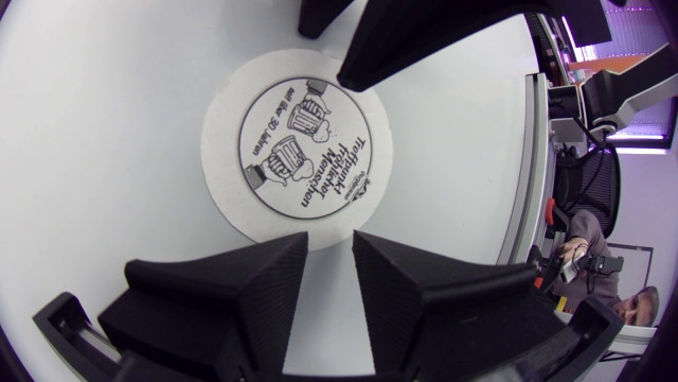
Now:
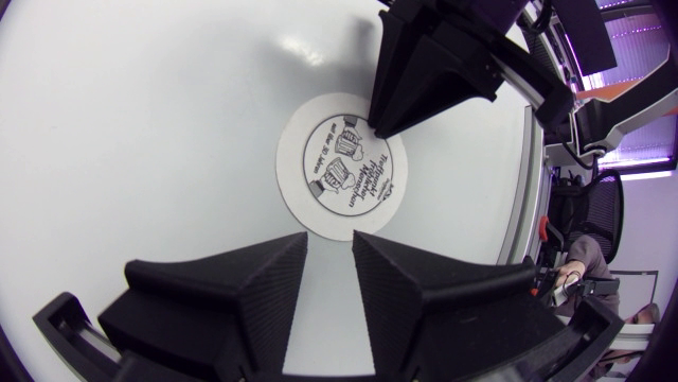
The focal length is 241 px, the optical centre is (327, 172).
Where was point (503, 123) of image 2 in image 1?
[505, 92]
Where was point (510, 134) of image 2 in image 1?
[512, 104]
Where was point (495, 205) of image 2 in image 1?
[499, 188]
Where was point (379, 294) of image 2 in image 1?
on the gripper
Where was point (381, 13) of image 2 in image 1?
out of view
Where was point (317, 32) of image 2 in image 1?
out of view
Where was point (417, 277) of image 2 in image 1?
on the gripper
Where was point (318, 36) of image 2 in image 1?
out of view
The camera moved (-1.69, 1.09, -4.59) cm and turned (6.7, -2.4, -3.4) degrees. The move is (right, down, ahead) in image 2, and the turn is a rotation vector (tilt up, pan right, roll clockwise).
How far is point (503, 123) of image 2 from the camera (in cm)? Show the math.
Match in image 1: (505, 92)
Lens distortion: too large to triangulate
Depth by eye ≈ 27.0 cm
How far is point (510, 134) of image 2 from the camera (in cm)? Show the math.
Match in image 1: (512, 104)
Lens distortion: too large to triangulate
Depth by eye ≈ 27.7 cm
